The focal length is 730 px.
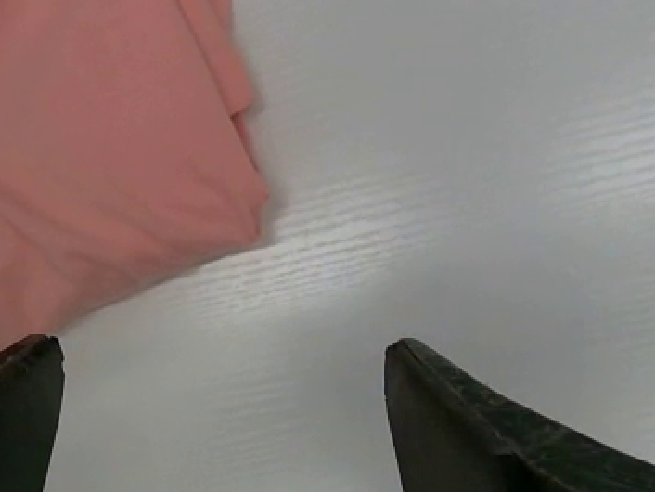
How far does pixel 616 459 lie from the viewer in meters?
0.09

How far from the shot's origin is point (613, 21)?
0.984ft

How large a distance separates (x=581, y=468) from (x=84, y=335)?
0.877 ft

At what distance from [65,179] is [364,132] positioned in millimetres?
123

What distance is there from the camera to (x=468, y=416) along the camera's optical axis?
10.0 cm

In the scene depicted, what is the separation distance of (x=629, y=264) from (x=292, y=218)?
0.13 m

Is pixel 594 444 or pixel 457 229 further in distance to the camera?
pixel 457 229

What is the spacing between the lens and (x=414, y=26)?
306 mm

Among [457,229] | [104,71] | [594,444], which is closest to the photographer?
[594,444]

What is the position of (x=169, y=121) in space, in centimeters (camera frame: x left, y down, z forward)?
(6.1, -4.8, 27.8)

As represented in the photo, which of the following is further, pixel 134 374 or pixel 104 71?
pixel 134 374

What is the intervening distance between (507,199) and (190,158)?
0.13 metres

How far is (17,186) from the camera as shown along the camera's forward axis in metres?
0.28

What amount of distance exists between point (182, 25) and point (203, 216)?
0.08m

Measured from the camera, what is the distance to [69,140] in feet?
0.92

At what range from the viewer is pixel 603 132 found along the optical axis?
0.30m

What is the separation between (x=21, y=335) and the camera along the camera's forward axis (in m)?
0.29

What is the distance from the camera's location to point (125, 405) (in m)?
0.31

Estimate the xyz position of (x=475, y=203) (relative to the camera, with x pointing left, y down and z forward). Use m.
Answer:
(-0.059, -0.017, 0.301)

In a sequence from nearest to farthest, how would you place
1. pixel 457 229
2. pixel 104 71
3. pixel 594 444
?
pixel 594 444, pixel 104 71, pixel 457 229

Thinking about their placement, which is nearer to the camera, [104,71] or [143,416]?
[104,71]

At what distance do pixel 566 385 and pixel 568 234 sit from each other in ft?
0.20

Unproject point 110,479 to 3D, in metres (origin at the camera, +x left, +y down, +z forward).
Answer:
(0.096, 0.103, 0.308)
